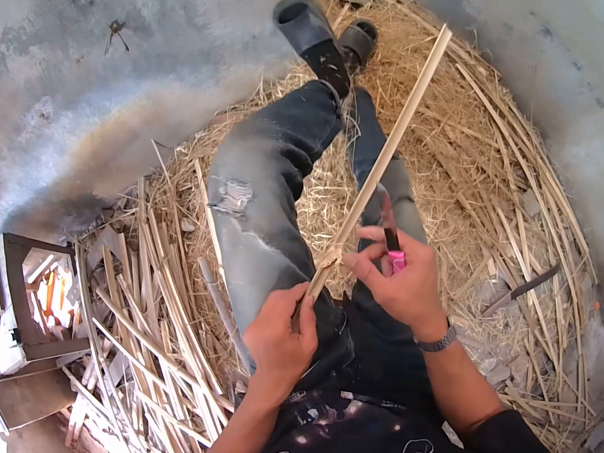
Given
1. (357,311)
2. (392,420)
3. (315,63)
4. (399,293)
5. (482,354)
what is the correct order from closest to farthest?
(399,293)
(392,420)
(357,311)
(315,63)
(482,354)

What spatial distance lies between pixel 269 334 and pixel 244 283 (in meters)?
0.076

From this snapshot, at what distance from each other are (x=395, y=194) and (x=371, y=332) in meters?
0.265

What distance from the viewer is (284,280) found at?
1.216 ft

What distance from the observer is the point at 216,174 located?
32.8cm

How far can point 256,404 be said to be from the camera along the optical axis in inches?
12.21

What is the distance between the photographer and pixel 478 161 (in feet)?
2.475

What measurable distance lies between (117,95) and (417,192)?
88.7 centimetres

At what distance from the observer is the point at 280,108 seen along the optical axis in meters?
0.420

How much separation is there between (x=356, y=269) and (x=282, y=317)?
0.327ft

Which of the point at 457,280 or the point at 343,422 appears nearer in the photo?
the point at 343,422

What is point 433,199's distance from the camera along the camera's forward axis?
789 mm

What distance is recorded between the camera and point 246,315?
35.9 centimetres

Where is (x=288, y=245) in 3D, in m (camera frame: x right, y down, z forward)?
(-0.017, 0.024, 0.365)

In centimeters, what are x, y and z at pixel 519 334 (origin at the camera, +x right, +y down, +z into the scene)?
(75.6, 37.4, 70.9)

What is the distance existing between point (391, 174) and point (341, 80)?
27.2 cm

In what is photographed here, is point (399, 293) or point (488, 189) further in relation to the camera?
point (488, 189)

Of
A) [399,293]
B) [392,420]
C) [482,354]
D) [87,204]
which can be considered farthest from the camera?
[87,204]

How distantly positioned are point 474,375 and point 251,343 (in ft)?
0.989

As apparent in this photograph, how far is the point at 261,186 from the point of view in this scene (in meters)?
0.322

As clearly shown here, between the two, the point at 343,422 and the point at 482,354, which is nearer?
the point at 343,422

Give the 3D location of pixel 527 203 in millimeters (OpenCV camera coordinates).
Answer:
(764, -82, 732)

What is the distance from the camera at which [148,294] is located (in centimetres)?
81.3
